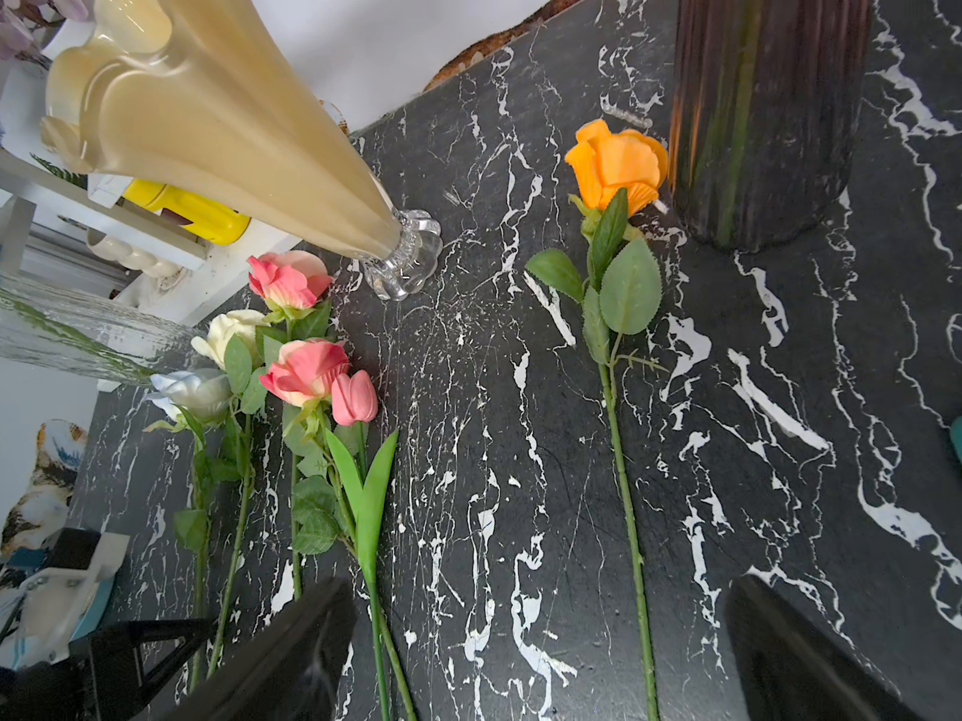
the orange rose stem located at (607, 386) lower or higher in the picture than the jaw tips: Higher
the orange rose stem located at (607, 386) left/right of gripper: Right
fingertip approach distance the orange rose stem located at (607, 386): 18.4 cm
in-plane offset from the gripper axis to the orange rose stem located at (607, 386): Right by 4.5 cm and down by 5.1 cm
